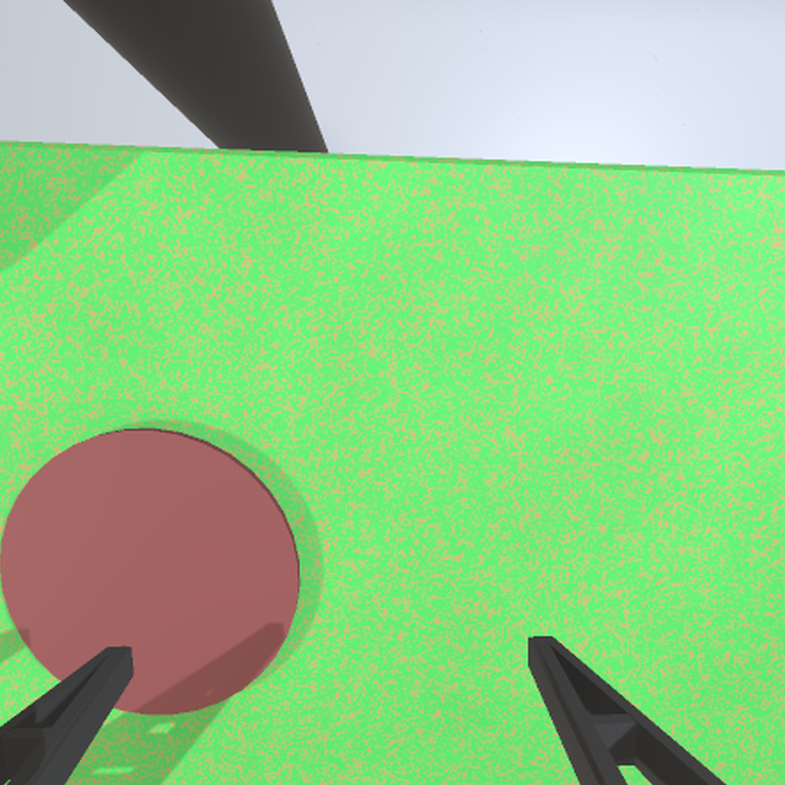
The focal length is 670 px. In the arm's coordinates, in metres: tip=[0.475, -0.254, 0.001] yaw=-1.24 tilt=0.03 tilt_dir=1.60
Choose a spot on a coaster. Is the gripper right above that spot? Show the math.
Coaster: pixel (151, 567)
Spot straight below the gripper: (355, 501)
Gap right in the image ≈ -0.067 m
Gap up in the image ≈ -0.019 m
Image right, in the arm's axes = (cos(yaw), sin(yaw)) = (cos(-1.24), sin(-1.24)) = (0.325, -0.946)
Image up, in the arm's axes = (-sin(yaw), cos(yaw)) = (0.946, 0.325)
Move = gap right × image right + gap up × image up = -0.067 × (0.325, -0.946) + (-0.019) × (0.946, 0.325) = (-0.040, 0.057) m
New position = tip + move = (0.475, -0.254) + (-0.040, 0.057) = (0.435, -0.197) m
Distance to move = √((-0.040)² + 0.057²) = 0.070 m
Lined up (within 0.02 m)? 0.070 ≥ 0.02, so no
